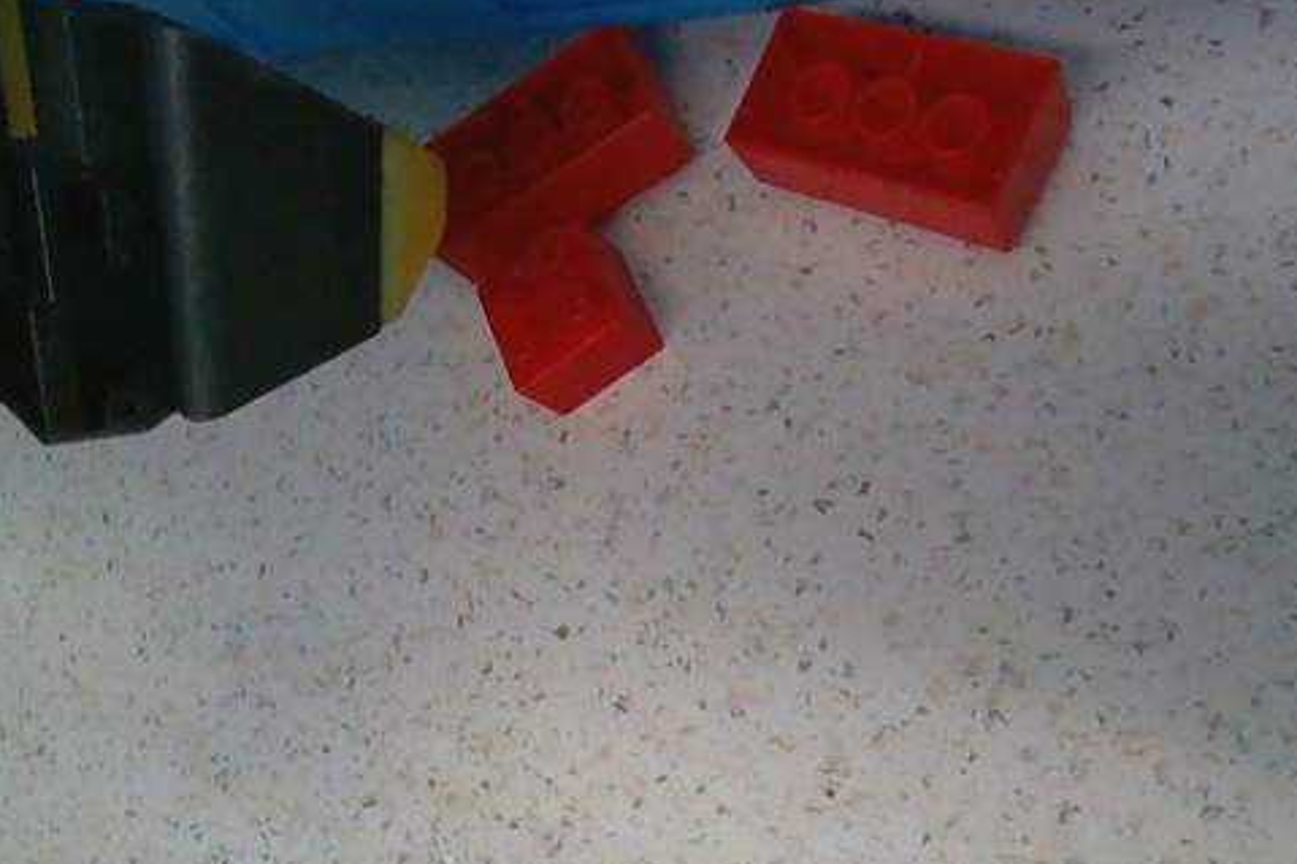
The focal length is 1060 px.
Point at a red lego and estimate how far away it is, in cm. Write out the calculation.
Pixel: (921, 131)
Edge pixels: (750, 78), (1053, 161)
Size in pixels = √((1053 - 750)² + (161 - 78)²) = 314 px
Actual size ≈ 6.7 cm
Distance = focal length · actual size / size in pixels = 1060 · 6.7 / 314 = 22.6 cm
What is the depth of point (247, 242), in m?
0.168
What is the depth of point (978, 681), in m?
0.211
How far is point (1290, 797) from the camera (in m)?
0.186
